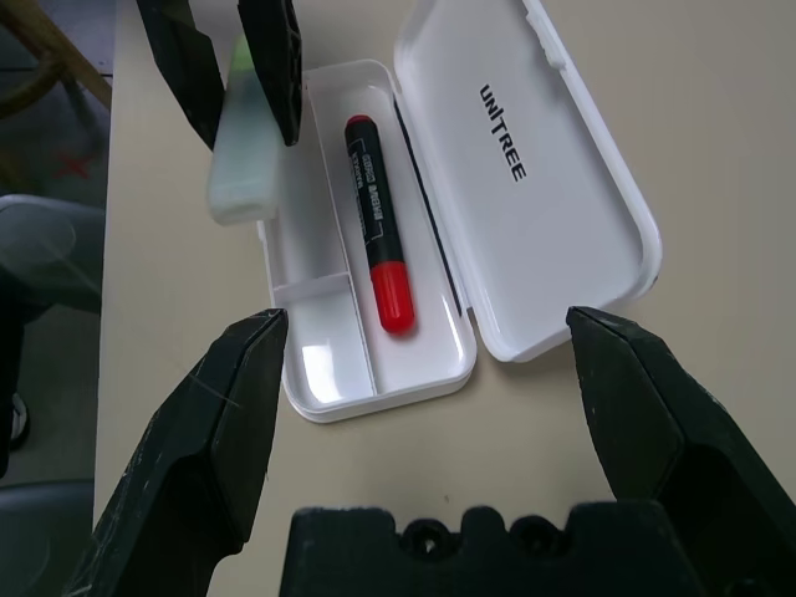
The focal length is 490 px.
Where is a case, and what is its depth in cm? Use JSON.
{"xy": [526, 223], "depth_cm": 20.3}
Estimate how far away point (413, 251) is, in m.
0.246
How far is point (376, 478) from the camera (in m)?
0.208
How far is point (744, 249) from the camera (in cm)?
25.2
